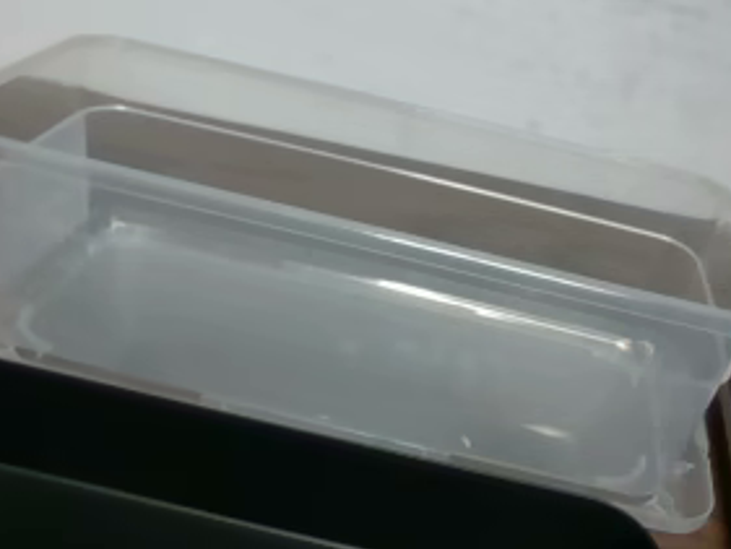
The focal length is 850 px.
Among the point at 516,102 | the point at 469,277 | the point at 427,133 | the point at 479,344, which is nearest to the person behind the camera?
the point at 469,277

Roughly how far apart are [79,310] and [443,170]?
0.18m

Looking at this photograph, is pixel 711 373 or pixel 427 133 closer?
pixel 711 373

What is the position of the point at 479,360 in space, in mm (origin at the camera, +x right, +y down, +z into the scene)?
(45, 34, 327)

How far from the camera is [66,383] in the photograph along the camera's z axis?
300 mm

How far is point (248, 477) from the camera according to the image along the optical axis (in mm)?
301

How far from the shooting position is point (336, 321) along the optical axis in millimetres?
330

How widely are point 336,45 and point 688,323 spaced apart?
14.85 inches

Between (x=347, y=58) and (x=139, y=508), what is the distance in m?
0.38

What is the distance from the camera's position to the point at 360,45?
594 mm

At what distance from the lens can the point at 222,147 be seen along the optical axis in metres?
0.43

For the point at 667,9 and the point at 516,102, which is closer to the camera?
the point at 667,9

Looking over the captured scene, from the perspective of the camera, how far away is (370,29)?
588mm

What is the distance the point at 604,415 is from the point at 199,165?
0.24 meters

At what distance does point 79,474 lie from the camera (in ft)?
1.03

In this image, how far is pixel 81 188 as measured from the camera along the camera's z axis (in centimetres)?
32.2

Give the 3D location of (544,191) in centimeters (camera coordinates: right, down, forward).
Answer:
(8.7, -4.0, 40.4)

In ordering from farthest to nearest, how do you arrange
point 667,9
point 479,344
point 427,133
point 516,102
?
point 516,102 → point 667,9 → point 427,133 → point 479,344

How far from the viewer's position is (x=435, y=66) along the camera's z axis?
591 mm

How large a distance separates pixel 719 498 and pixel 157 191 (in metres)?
0.26

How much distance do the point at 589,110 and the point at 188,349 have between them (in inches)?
14.12

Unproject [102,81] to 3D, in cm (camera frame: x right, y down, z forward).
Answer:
(-12.6, -9.3, 42.6)

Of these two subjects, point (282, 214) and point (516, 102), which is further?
point (516, 102)
